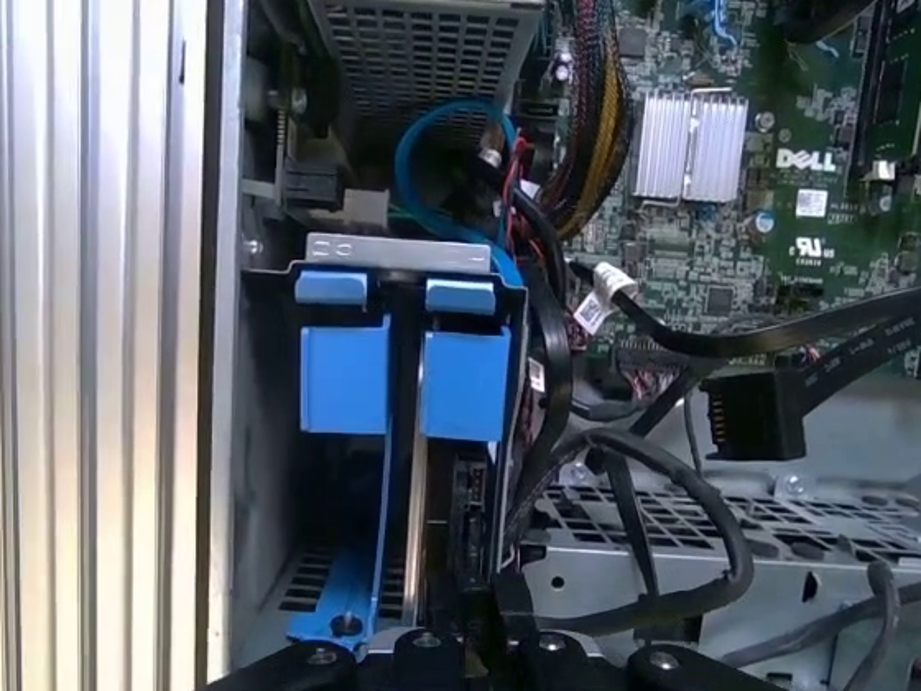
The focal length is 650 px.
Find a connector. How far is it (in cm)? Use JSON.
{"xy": [755, 407], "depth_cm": 10.2}
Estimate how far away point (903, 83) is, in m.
0.257
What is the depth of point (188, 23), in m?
0.295
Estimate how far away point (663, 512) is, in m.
0.275
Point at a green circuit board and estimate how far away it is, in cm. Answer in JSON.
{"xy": [851, 239], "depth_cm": 28.6}
